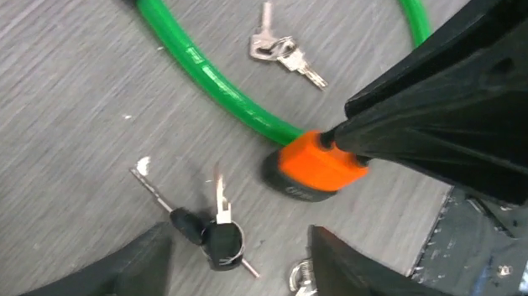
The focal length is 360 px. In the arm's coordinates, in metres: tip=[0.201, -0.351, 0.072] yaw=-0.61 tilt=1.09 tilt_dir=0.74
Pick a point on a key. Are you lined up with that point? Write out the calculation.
Key: at (289, 53)
Going straight down, the gripper lands at: (215, 235)
Offset right in the picture ≈ 0.055 m
Offset up in the picture ≈ 0.119 m
Picture right, in the arm's axes = (cos(yaw), sin(yaw)) = (cos(-0.61), sin(-0.61)) = (0.820, -0.573)
Picture up, in the arm's axes = (-sin(yaw), cos(yaw)) = (0.573, 0.820)
Move = offset right × picture right + offset up × picture up = 0.055 × (0.820, -0.573) + 0.119 × (0.573, 0.820) = (0.113, 0.066) m
New position = tip + move = (0.201, -0.351) + (0.113, 0.066) = (0.314, -0.285) m
Length of the move = √(0.113² + 0.066²) = 0.131 m
Lined up (within 0.02 m)? 0.131 ≥ 0.02, so no
